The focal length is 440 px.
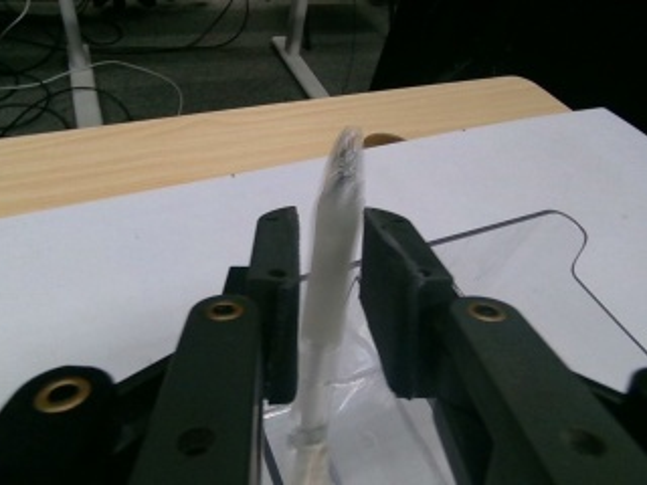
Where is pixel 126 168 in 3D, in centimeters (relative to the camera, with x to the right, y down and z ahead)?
(-13.8, -5.1, 29.8)

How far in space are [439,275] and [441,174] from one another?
26.4 centimetres

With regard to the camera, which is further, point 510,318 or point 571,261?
point 571,261

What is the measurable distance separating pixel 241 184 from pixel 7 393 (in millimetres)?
167

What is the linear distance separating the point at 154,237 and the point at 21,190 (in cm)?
10.6

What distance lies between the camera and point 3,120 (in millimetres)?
1141

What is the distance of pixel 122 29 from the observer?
1.534 m

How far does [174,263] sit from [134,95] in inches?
49.82

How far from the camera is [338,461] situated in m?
0.186

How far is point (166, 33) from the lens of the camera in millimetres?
1582

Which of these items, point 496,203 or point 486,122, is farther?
point 486,122

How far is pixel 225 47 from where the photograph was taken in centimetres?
159.3

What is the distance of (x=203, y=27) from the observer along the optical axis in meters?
1.658

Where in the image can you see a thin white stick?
[330,263]

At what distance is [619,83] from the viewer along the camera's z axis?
2.760ft

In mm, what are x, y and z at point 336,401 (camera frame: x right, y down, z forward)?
(6, 73, 203)

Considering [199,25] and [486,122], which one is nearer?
[486,122]

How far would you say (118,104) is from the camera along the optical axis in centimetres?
126.5
